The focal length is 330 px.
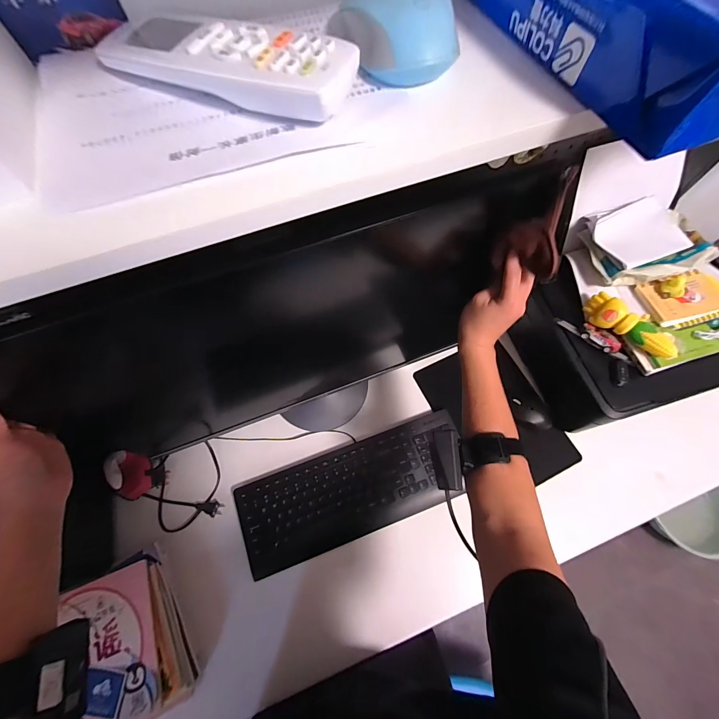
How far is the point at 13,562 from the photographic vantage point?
0.926 feet

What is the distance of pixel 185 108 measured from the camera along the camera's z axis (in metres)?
0.196

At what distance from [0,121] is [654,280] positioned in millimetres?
770

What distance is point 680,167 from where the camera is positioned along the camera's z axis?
0.568 metres

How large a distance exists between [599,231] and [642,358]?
213mm

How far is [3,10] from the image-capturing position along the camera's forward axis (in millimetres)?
190

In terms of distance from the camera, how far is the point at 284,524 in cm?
55.9

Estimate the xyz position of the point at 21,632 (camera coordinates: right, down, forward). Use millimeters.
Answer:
(-294, 238, 283)

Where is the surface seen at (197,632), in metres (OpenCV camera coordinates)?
(-0.259, 0.434, 0.520)

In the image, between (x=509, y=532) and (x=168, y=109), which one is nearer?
(x=168, y=109)

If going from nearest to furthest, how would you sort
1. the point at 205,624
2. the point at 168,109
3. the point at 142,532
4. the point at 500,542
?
the point at 168,109
the point at 500,542
the point at 205,624
the point at 142,532

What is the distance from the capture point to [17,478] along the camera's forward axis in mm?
289

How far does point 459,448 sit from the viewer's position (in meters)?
0.385

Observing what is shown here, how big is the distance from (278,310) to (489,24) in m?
0.539

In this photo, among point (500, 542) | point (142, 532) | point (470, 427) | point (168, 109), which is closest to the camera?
point (168, 109)

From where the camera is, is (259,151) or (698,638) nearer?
(259,151)

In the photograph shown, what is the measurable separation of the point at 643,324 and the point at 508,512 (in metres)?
0.388

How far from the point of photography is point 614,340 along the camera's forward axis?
0.520 m

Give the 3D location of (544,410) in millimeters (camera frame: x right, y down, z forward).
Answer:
(367, 101, 646)

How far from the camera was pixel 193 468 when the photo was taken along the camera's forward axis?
599mm

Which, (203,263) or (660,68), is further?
(203,263)

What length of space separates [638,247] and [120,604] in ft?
3.169

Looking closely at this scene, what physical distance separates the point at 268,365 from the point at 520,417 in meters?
0.515
